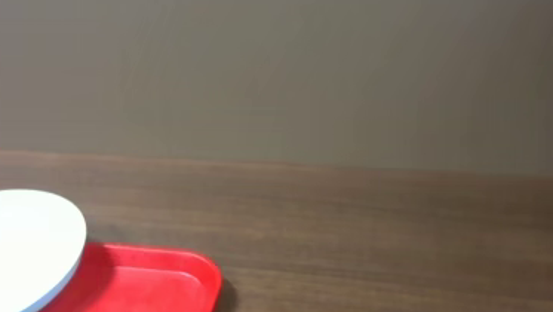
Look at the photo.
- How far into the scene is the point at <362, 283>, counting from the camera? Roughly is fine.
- The camera is 40 cm from the point at <362, 283>.
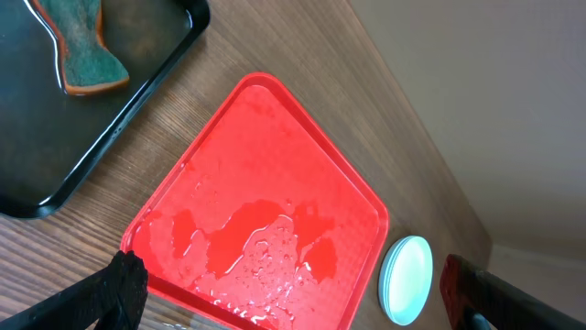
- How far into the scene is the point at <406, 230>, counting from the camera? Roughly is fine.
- The camera is 66 cm from the point at <406, 230>.
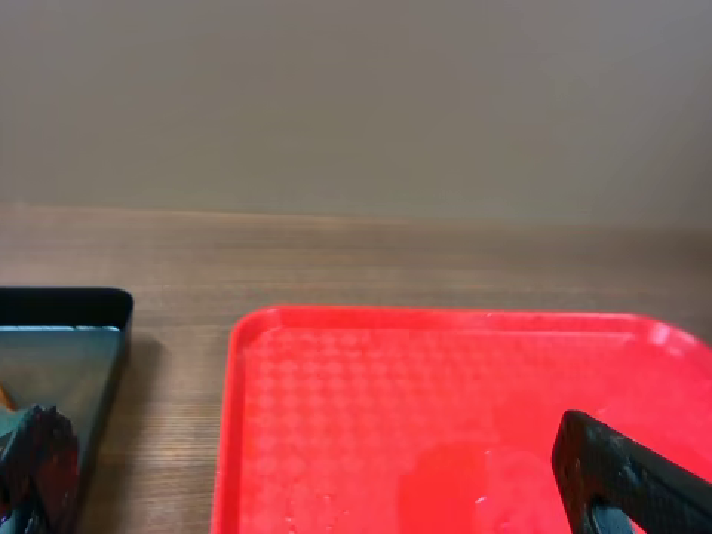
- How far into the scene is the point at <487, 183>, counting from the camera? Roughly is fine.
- The camera is 65 cm from the point at <487, 183>.
